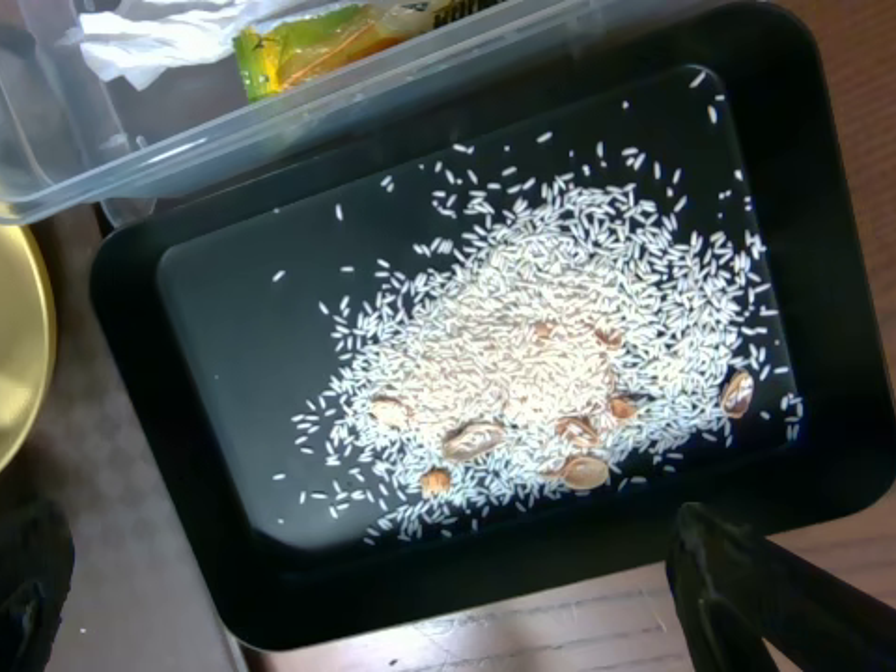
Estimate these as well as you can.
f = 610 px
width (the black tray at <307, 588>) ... 27.3 centimeters
